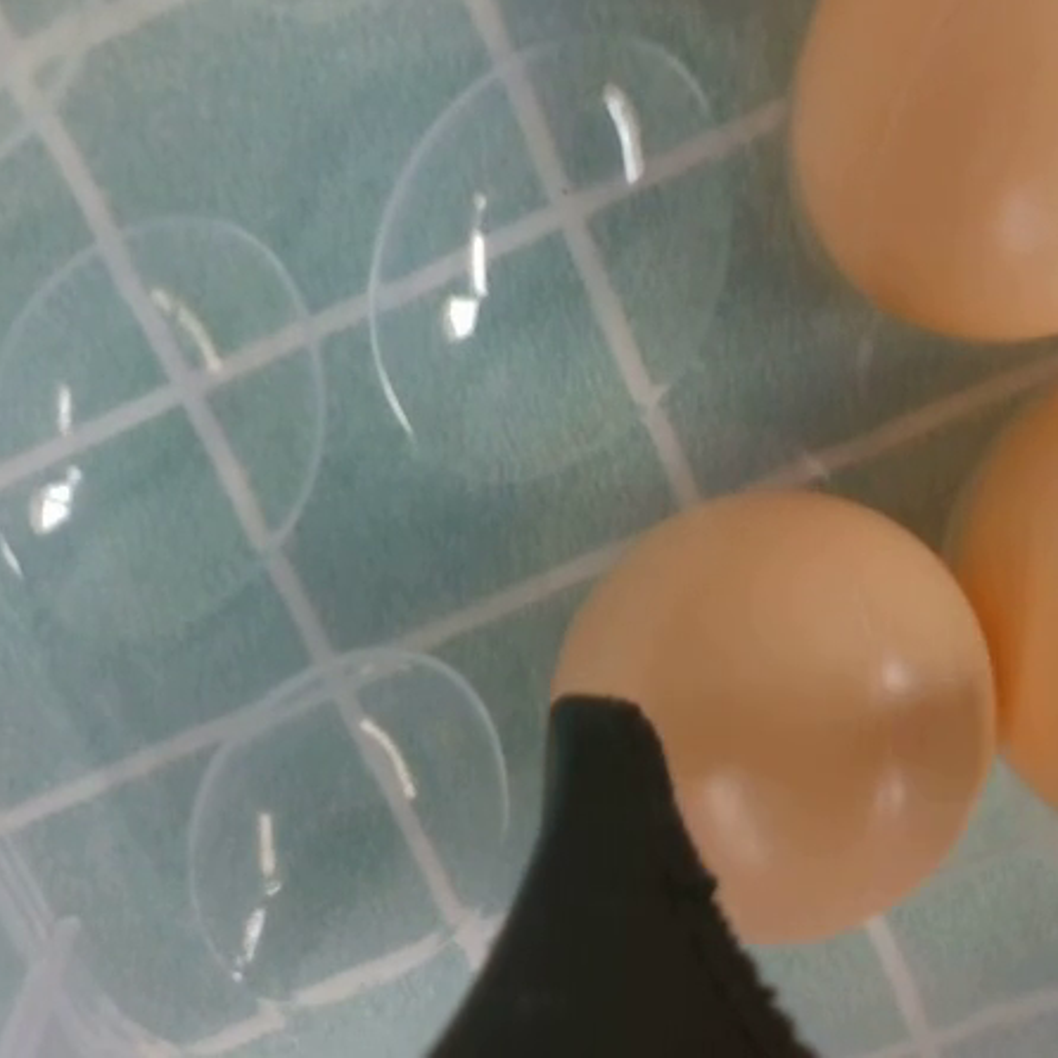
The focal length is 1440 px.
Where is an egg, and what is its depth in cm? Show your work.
Location: (802, 653)
Edges: (666, 522), (933, 868)
Size in pixels = sqrt((933 - 666)^2 + (868 - 522)^2) = 437 px
Actual size ≈ 4.2 cm
Distance = focal length * actual size / size in pixels = 1440 * 4.2 / 437 = 13.8 cm
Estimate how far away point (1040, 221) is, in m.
0.13
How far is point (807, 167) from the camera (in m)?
0.14
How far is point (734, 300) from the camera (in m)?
0.17
